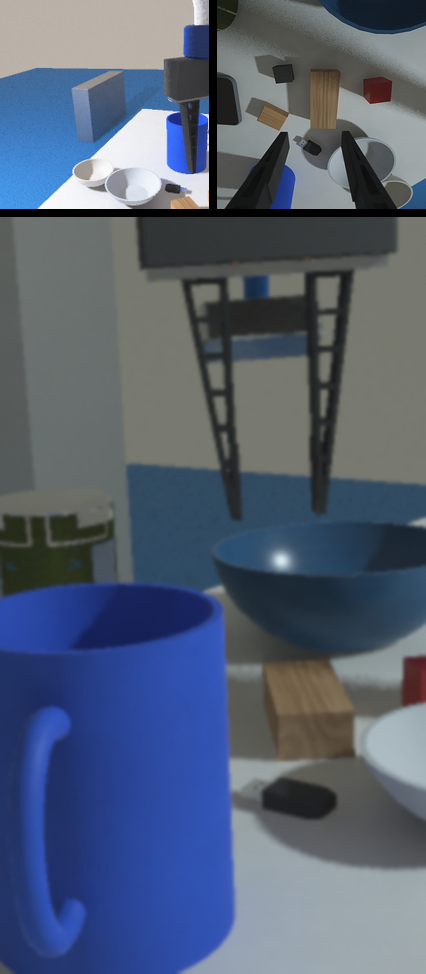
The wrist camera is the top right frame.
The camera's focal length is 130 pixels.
Can you tell how far the bowl at (373, 154) is from the camera? Answer: 24.4 cm
I'd like to know how much farther the USB stick at (310, 147) is than the block at (324, 98) from where the camera is. Answer: 5.0 cm
What distance is pixel (396, 97) from the camera at? Answer: 20.6 cm
In terms of distance from the camera, by what margin does pixel (327, 101) exceed pixel (332, 0)? Answer: 4.6 cm
Find the depth of pixel (396, 27). Answer: 12.1 cm
40 cm: is pixel (318, 106) farther than that from the camera? True or false? Answer: false
I need to know: is pixel (342, 63) nearer the camera than pixel (296, 138) is? True or false? Answer: true
